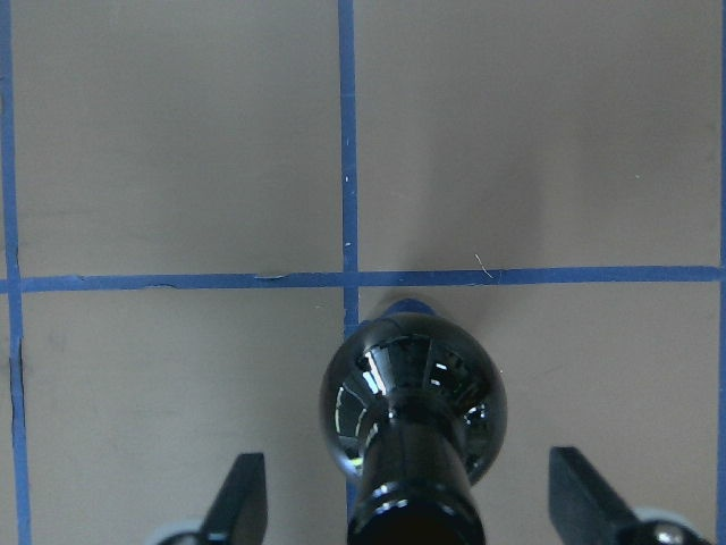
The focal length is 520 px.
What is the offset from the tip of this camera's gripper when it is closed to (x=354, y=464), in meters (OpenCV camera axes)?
(-0.016, 0.010, 0.029)

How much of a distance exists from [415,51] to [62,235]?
27.5 centimetres

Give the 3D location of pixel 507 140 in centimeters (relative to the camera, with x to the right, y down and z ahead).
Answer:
(9.0, -8.4, 34.2)

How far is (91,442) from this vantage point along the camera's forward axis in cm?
37.3

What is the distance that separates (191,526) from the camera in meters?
0.369

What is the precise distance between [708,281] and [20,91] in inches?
19.03

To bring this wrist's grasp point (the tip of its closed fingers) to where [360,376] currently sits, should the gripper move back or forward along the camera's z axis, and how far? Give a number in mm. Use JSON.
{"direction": "forward", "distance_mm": 32}

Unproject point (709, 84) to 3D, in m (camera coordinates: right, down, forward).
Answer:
(0.216, -0.117, 0.331)

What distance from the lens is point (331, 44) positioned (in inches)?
13.73

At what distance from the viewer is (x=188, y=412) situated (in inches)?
14.43

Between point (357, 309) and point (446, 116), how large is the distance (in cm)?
14.1

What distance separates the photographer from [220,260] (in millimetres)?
361

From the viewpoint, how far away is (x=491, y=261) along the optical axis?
0.346m

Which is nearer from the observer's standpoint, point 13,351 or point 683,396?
point 683,396

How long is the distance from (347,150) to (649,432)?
0.271 m

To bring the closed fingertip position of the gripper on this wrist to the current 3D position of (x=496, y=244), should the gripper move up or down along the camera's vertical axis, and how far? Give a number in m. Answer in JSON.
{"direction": "up", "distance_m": 0.076}

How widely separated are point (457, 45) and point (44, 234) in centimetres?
31.3

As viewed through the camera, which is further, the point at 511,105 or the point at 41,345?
the point at 41,345

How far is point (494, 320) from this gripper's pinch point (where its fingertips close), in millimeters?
202

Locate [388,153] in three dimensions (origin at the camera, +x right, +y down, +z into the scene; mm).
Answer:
(12, -77, 349)

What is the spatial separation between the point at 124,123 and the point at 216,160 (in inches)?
2.78

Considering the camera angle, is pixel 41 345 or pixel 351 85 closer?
pixel 351 85

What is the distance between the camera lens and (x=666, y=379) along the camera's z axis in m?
0.340

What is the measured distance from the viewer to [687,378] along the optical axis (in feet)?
1.111

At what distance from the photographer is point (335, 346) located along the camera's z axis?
0.357 metres
